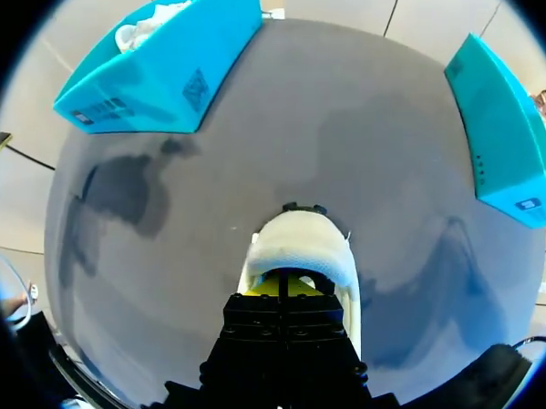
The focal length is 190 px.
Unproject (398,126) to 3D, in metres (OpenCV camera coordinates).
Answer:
(0.161, -0.102, 0.194)

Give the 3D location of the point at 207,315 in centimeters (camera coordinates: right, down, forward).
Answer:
(-7.4, 12.1, 17.6)

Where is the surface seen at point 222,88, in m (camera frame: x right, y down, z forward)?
(-0.073, -0.163, 0.230)

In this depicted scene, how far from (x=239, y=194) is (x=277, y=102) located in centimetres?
12.5

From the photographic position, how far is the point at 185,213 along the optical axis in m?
0.200

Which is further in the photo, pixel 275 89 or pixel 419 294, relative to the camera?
pixel 275 89

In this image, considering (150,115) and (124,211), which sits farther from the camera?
(124,211)

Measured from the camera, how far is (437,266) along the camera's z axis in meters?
0.157

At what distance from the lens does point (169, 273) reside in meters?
0.190

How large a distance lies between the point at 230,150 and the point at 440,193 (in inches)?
10.41

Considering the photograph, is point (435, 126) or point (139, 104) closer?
point (139, 104)

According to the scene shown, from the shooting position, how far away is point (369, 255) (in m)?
0.171

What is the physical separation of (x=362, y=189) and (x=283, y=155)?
9.1 centimetres

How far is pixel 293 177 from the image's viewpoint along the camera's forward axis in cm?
19.5

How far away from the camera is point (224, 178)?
20.3 centimetres

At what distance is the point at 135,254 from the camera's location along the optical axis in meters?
0.199

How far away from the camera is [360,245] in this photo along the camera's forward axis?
0.174 meters

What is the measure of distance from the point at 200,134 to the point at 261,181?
0.105m

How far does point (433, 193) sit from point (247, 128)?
240 millimetres

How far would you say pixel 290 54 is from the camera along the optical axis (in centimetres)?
23.5

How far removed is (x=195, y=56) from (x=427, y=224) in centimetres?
32.5
